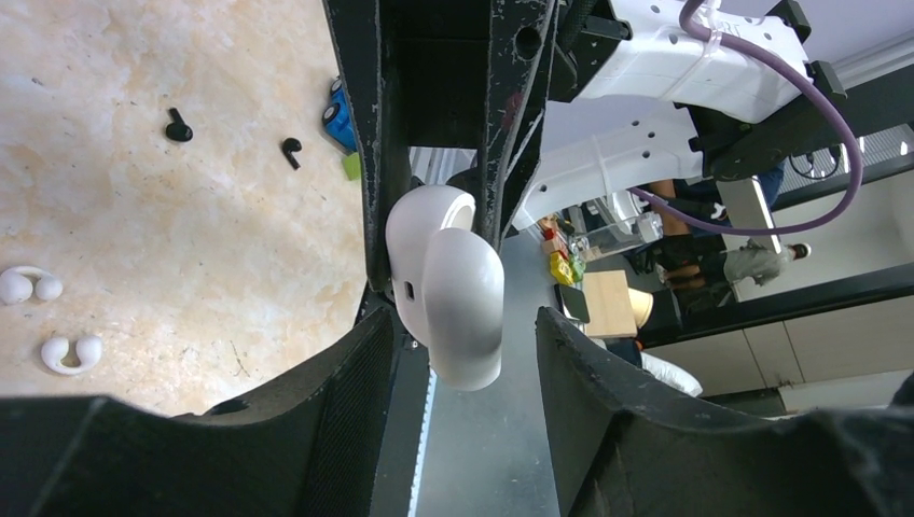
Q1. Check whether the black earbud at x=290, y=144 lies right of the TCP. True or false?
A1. False

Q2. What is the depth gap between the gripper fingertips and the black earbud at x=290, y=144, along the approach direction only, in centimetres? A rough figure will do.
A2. About 31 centimetres.

